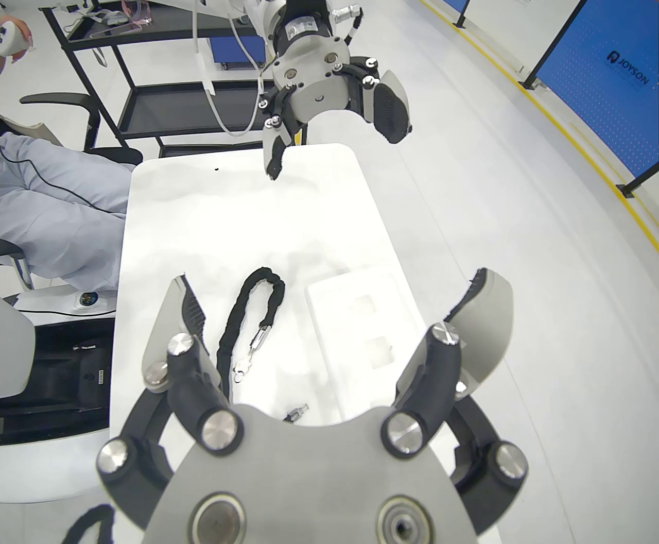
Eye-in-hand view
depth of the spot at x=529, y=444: 91.8 centimeters
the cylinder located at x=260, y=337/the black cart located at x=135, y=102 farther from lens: the black cart
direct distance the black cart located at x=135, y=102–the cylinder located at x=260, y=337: 122.5 centimeters
